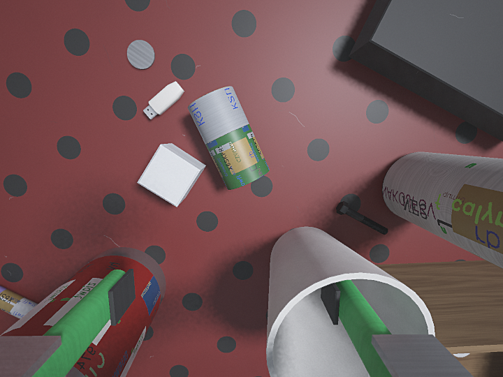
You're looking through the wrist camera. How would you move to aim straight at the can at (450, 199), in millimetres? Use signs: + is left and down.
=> -117, -47
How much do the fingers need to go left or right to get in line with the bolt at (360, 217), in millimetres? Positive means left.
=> -98
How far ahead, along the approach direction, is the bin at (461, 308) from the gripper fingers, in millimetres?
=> 13
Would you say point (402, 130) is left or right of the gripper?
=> right
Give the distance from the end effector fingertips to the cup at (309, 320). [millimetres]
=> 82
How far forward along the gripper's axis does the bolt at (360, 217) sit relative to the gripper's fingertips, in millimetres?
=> 62
